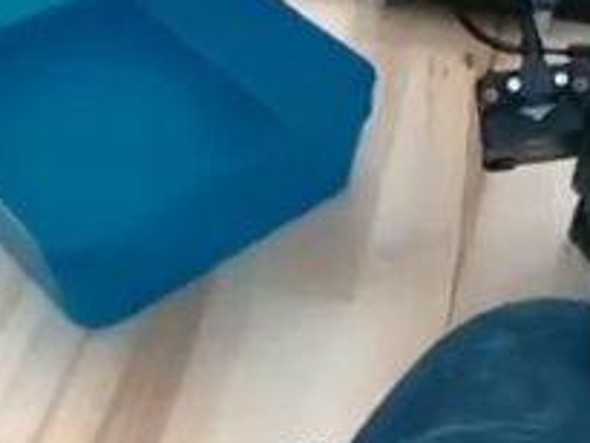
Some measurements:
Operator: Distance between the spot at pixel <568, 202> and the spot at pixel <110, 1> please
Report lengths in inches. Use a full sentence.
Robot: Measured in 3D, the distance from the spot at pixel <568, 202> to the spot at pixel <110, 1> is 13 inches.
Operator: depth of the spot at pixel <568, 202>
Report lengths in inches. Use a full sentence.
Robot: The z-distance from the camera to the spot at pixel <568, 202> is 20 inches.
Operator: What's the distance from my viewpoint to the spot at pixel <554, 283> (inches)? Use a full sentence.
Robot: The camera is separated from the spot at pixel <554, 283> by 18 inches.
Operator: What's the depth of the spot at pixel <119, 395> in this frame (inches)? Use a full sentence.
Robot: From the viewpoint of this photo, the spot at pixel <119, 395> is 16 inches away.
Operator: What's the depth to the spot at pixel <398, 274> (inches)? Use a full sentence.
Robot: In camera coordinates, the spot at pixel <398, 274> has a depth of 18 inches.
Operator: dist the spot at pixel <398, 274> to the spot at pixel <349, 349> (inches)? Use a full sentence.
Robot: The real-world distance between the spot at pixel <398, 274> and the spot at pixel <349, 349> is approximately 2 inches.
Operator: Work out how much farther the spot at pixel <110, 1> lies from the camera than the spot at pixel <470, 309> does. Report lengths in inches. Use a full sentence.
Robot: With the spot at pixel <470, 309> set to zero depth, the spot at pixel <110, 1> sits at 7 inches.
